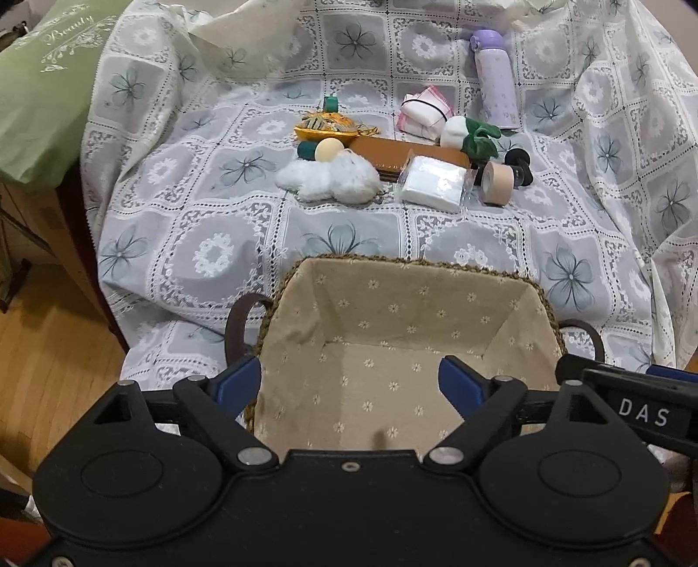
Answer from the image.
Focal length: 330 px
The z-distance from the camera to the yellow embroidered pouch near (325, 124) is 14.1 inches.
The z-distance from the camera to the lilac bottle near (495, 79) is 16.7 inches.
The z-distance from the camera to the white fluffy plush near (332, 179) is 11.9 inches.
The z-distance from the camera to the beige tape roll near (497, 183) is 12.4 inches.
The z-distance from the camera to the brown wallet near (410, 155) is 12.9 inches.
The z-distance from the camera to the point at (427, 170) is 12.4 inches.
